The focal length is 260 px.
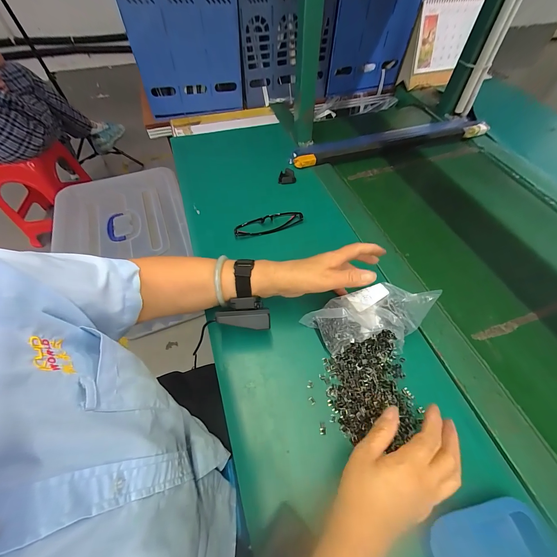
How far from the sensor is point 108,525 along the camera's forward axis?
182mm

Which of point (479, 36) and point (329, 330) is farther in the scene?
point (479, 36)

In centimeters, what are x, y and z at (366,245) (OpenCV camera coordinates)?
(12.0, -4.4, 35.0)

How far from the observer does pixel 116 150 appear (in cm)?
181.1

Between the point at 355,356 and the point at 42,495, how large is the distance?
0.321 meters

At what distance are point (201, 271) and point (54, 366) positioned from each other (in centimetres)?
16.7

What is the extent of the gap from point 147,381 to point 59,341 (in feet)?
0.303

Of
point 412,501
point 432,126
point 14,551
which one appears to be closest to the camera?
point 14,551

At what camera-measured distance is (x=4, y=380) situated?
0.165 meters

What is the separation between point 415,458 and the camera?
23.8 centimetres

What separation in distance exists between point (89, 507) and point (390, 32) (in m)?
1.145

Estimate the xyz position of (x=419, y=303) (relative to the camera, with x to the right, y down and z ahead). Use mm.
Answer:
(188, 33, 343)

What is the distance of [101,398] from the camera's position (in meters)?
0.213

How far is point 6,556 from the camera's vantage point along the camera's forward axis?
12.6 centimetres

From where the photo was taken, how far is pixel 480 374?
0.355 metres

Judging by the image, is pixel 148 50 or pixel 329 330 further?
pixel 148 50

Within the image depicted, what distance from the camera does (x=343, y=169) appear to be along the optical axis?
2.151 feet

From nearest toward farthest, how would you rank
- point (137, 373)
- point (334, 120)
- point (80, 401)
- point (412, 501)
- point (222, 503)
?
1. point (80, 401)
2. point (412, 501)
3. point (137, 373)
4. point (222, 503)
5. point (334, 120)

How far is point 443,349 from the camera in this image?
14.61 inches

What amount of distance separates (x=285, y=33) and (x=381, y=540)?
3.194 feet

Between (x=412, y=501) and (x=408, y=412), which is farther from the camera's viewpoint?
(x=408, y=412)

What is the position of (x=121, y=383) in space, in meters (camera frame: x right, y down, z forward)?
(-0.149, 0.099, 0.244)

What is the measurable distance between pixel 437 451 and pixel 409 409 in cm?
8.1
